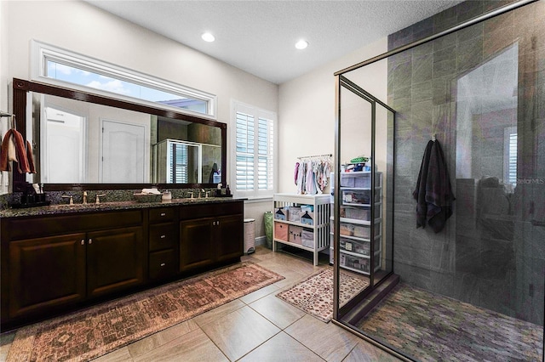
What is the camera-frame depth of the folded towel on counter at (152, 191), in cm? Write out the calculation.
Opposite edges: (141, 191), (161, 192)
Real size across the view ≈ 24.2 cm
Apparent size = √((161 − 141)² + (192 − 191)²) = 20 px
Focal length ≈ 230 px
Depth = focal length × real size / apparent size = 230 × 24.2 / 20 = 278.3 cm
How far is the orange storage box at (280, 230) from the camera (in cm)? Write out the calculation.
Opposite edges: (281, 222), (281, 240)
Real size across the view ≈ 29.3 cm
Apparent size = 240 − 222 = 18 px
Depth = focal length × real size / apparent size = 230 × 29.3 / 18 = 374.4 cm
